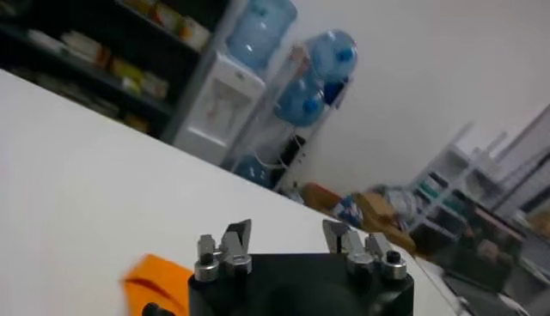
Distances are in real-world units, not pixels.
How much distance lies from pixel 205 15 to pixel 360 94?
3.886 feet

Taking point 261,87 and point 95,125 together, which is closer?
point 95,125

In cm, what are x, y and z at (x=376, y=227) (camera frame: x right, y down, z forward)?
(75.8, 50.8, 215.1)

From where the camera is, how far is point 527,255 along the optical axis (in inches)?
96.15

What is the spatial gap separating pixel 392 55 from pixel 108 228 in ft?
6.977

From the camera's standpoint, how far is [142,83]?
161.4cm

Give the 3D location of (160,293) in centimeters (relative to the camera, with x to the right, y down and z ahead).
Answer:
(-12.6, 14.2, 30.1)

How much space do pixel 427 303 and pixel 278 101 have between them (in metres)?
1.275

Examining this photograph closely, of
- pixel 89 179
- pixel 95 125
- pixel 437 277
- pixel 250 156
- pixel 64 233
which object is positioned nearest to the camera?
pixel 64 233

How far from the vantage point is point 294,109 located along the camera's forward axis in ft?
5.133

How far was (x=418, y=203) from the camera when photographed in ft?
8.178

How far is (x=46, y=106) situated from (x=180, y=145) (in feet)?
3.776

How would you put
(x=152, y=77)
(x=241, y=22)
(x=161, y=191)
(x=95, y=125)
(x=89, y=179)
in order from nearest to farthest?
(x=89, y=179)
(x=161, y=191)
(x=95, y=125)
(x=241, y=22)
(x=152, y=77)

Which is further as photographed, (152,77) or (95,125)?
(152,77)

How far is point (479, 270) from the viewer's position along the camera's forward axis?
0.886 m

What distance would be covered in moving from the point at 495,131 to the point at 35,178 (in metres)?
3.158

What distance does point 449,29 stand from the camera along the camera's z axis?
199.5 centimetres

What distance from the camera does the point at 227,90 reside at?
4.948 ft

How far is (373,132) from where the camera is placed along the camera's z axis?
2275 mm

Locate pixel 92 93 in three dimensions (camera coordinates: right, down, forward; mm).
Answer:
(-1088, -396, 1642)

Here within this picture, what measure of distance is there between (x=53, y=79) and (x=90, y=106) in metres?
0.221

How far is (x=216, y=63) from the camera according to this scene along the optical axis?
1.435 metres

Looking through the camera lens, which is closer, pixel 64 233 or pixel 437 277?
pixel 64 233
